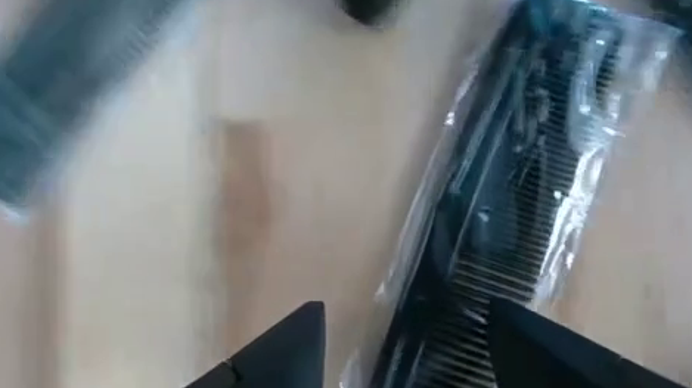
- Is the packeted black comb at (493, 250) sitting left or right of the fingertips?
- right
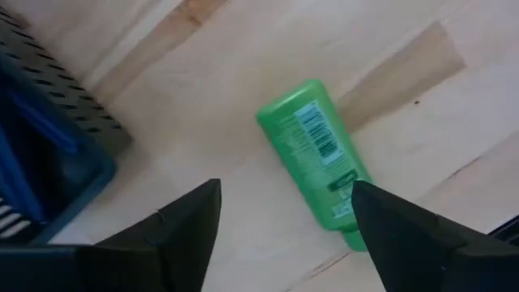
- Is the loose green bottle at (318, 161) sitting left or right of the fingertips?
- right
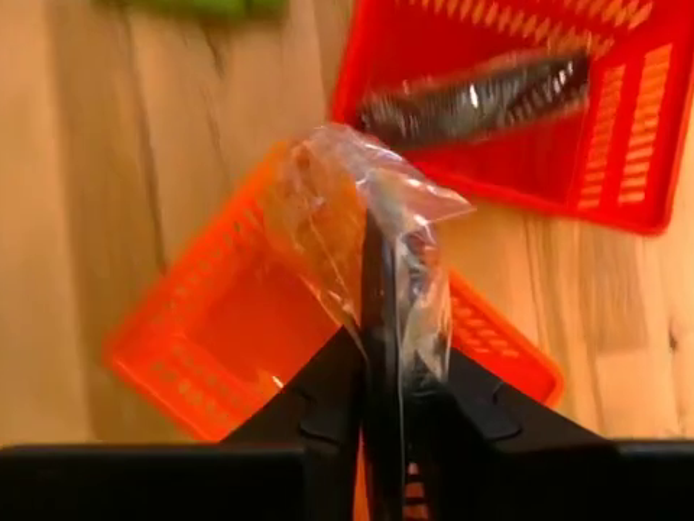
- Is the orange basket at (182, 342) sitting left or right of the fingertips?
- left
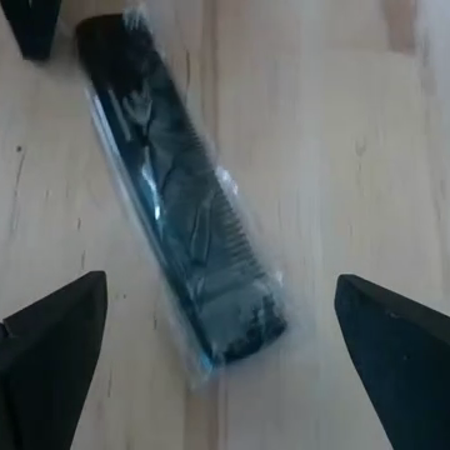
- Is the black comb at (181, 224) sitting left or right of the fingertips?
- left
